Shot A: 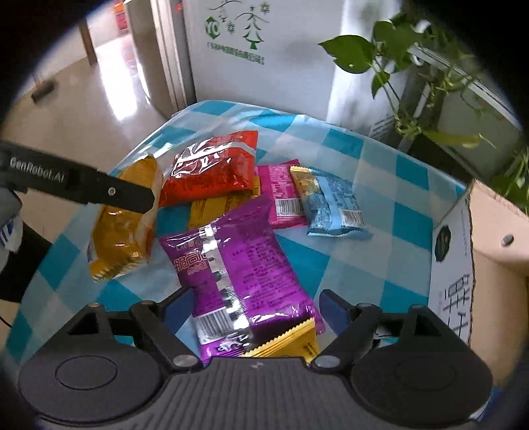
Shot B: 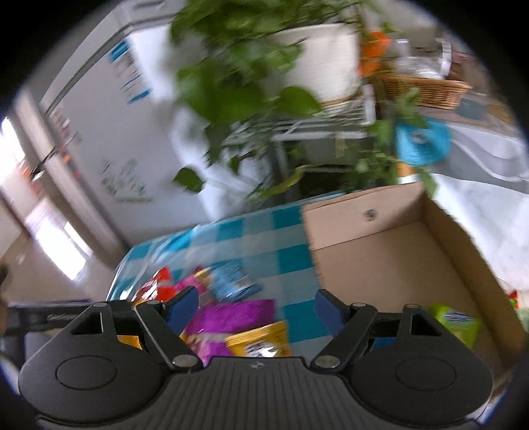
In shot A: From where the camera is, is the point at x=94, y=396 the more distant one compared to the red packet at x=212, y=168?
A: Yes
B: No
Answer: B
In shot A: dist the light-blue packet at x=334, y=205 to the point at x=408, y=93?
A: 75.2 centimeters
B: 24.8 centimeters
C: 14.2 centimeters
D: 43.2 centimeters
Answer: D
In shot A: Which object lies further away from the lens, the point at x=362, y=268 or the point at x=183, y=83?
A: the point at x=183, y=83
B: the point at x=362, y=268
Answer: A
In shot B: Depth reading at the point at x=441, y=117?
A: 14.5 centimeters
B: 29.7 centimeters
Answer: B
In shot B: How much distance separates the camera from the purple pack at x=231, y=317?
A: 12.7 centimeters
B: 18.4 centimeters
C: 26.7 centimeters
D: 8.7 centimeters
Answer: C
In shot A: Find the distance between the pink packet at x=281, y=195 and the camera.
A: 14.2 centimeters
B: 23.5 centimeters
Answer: B
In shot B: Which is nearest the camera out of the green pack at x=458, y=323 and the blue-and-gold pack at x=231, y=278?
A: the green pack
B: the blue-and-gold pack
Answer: A
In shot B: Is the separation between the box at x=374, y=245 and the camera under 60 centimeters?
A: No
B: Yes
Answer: B
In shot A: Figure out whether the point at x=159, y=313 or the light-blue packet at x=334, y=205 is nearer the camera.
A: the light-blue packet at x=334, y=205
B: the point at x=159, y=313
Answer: B
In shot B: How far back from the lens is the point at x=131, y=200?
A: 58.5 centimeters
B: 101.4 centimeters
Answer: A
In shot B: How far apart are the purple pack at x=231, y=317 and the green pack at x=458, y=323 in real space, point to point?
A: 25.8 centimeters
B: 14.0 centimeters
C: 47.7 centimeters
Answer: A
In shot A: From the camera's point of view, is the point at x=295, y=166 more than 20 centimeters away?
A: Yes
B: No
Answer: A
